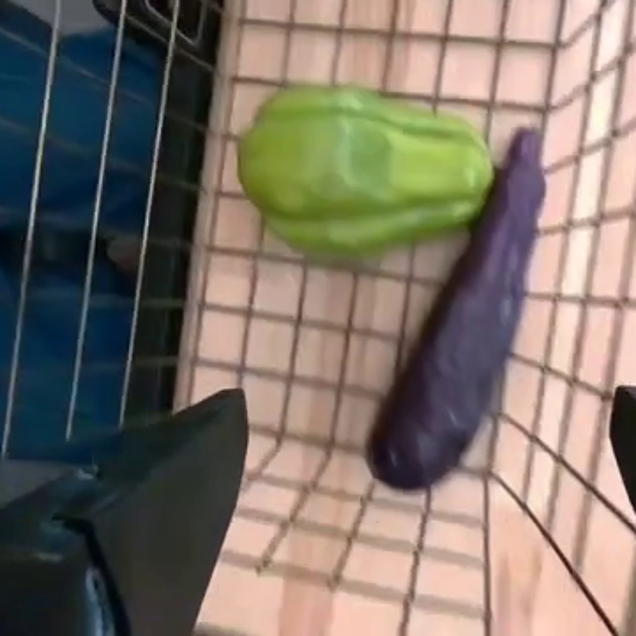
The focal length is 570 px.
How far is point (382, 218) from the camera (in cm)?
23.0
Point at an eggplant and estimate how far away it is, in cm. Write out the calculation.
Pixel: (439, 398)
Edge pixels: (396, 488), (545, 183)
Apparent size = √((545 - 396)² + (488 - 183)²) = 339 px
Actual size ≈ 14.3 cm
Distance from the camera = focal length · actual size / apparent size = 570 · 14.3 / 339 = 24.0 cm
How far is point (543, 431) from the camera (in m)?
0.263
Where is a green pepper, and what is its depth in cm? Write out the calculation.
Pixel: (364, 170)
Edge pixels: (239, 172), (492, 172)
Apparent size = 492 - 239 = 253 px
Actual size ≈ 10.2 cm
Distance from the camera = focal length · actual size / apparent size = 570 · 10.2 / 253 = 23.0 cm
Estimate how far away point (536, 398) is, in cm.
26.3
